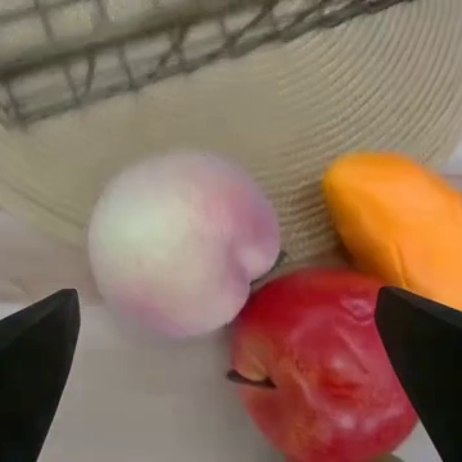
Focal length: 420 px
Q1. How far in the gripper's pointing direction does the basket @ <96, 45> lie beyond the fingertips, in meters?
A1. 0.127 meters

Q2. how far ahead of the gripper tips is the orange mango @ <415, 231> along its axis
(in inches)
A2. 2.9 inches

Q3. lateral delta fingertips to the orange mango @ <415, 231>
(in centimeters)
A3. right by 8.8 centimeters

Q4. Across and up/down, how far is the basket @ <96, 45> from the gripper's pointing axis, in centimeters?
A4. left by 5.7 centimeters, then up by 7.4 centimeters

